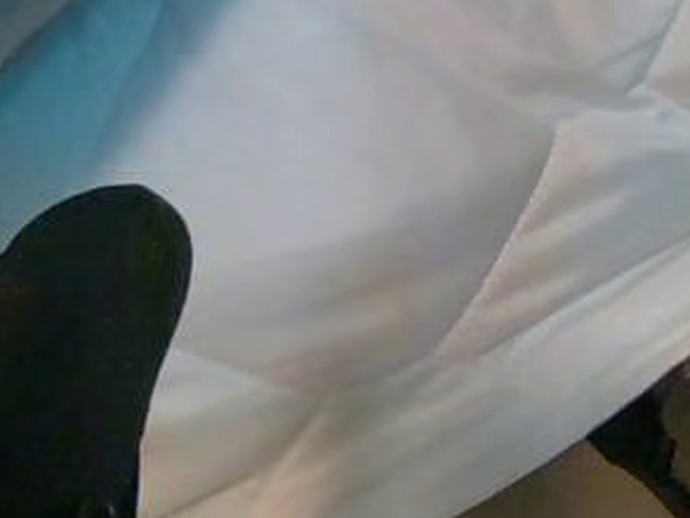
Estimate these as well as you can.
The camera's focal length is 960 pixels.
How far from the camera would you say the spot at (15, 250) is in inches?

3.4 inches

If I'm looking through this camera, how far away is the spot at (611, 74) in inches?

10.8 inches

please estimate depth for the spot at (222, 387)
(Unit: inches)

10.5 inches

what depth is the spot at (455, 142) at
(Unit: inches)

10.5 inches

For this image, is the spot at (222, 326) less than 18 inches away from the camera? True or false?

true

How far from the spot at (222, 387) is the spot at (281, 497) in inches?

1.7 inches

